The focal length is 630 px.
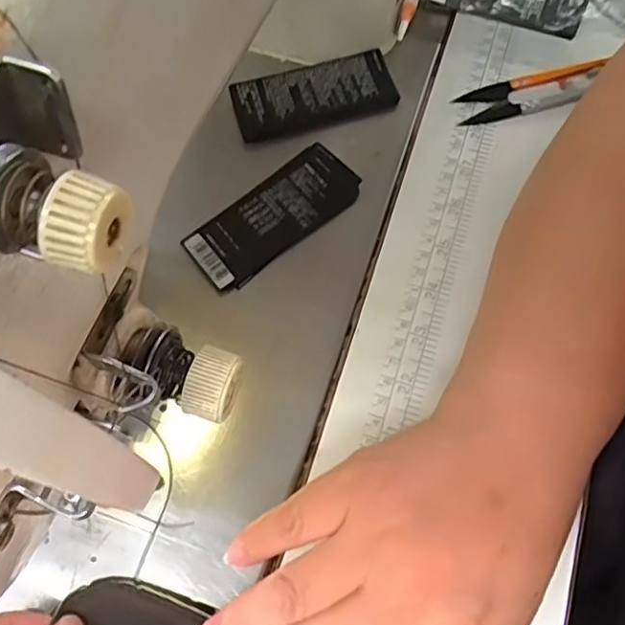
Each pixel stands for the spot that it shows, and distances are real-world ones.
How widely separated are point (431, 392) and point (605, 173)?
123mm

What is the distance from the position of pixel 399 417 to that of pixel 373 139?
0.151 m

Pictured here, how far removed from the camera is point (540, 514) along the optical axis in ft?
0.762

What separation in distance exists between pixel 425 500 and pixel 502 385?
0.062 metres

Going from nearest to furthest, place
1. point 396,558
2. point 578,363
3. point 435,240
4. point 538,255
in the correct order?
point 396,558 → point 578,363 → point 538,255 → point 435,240

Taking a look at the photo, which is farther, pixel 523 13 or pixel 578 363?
pixel 523 13

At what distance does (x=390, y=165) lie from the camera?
34.1 cm

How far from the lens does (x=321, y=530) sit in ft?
0.746

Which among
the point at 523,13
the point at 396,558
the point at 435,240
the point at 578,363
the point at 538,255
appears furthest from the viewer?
the point at 523,13

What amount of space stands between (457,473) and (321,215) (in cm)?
15.4

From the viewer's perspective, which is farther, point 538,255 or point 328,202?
point 328,202

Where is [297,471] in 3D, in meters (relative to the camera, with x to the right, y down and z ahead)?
(-0.007, 0.073, 0.290)

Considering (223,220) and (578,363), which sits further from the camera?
(223,220)

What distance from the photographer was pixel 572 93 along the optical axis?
35.1 centimetres

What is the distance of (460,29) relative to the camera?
372 millimetres

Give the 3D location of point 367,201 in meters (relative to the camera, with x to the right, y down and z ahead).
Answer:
(0.029, -0.059, 0.335)

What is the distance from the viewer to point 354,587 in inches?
8.59

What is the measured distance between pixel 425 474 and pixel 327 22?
24.6 centimetres

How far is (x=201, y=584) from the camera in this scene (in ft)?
0.870

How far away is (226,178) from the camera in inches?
13.41

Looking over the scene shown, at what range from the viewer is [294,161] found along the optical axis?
34.3cm

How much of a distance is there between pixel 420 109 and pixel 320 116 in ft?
0.201

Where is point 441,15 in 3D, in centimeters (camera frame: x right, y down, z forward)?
(7.8, -17.9, 37.9)
